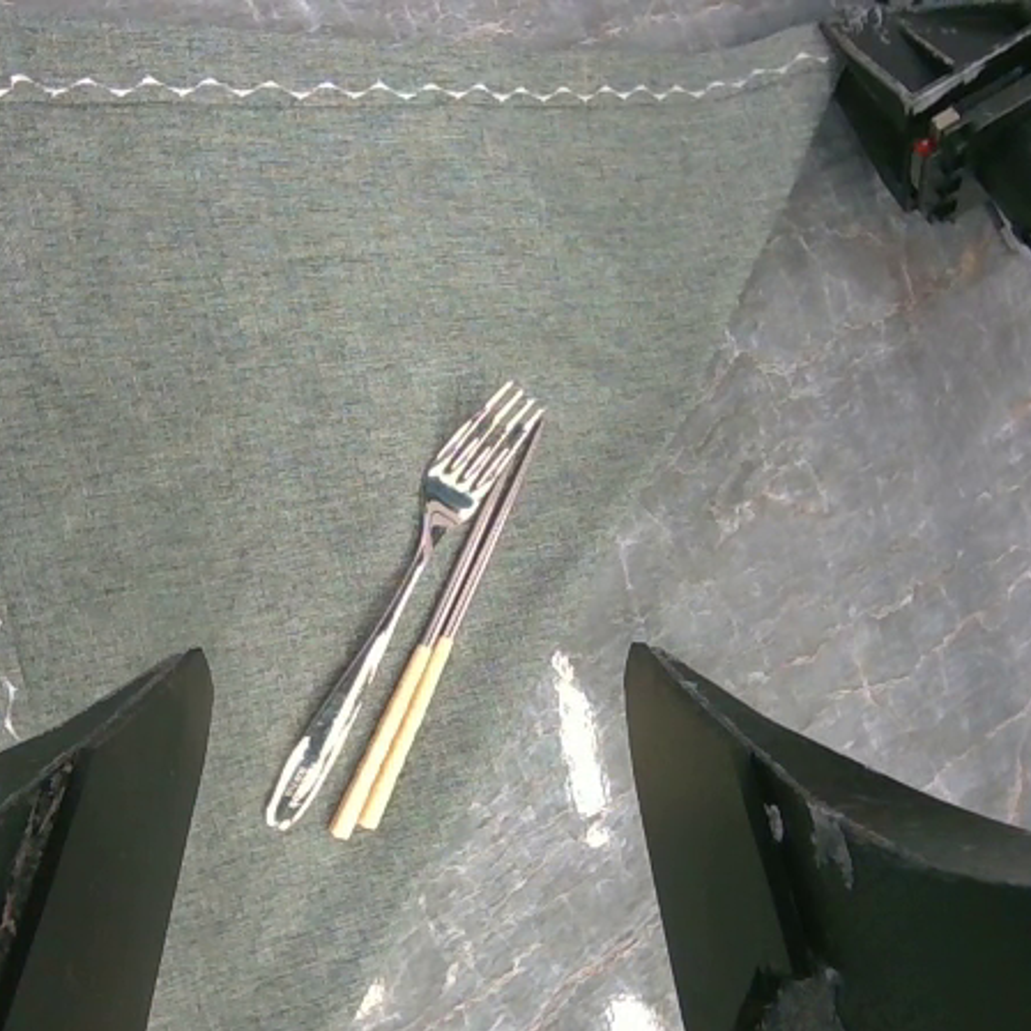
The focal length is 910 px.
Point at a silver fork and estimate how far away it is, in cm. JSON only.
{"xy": [486, 443], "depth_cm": 38.2}
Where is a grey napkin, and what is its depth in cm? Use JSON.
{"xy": [178, 288], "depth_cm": 32.3}
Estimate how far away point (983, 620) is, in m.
0.54
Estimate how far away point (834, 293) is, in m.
0.48
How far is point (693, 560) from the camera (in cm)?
43.4
